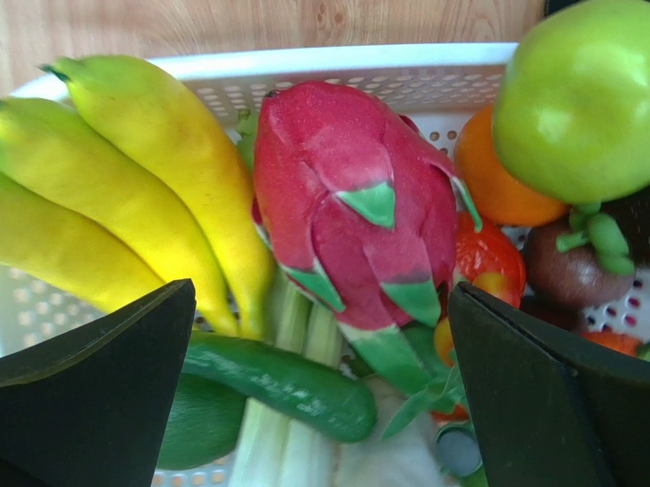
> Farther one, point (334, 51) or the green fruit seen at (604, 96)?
Point (334, 51) is deeper.
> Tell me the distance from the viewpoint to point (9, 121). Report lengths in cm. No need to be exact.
12 cm from the camera.
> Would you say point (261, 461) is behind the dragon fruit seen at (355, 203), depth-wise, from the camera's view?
yes
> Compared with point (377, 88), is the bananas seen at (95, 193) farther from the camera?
no
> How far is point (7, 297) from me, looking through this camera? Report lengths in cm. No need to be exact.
About 19 cm from the camera.
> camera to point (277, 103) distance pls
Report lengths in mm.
Looks like 182 mm.
